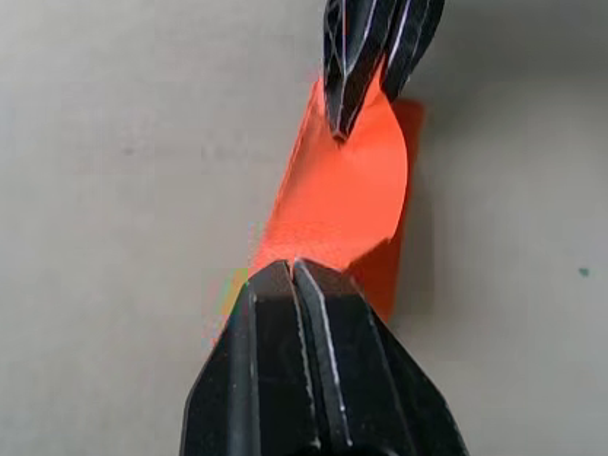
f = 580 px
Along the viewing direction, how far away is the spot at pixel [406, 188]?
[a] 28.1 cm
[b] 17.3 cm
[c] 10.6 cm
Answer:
b
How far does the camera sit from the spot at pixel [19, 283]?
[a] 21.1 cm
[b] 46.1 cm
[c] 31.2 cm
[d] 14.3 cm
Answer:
d
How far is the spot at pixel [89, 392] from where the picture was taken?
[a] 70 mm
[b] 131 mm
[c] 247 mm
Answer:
b
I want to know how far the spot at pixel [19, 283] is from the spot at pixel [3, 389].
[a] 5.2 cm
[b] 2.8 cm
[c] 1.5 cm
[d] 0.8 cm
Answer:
b
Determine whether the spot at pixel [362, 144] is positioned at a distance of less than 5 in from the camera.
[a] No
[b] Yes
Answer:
a
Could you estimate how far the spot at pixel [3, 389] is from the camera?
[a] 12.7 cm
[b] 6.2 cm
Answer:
a
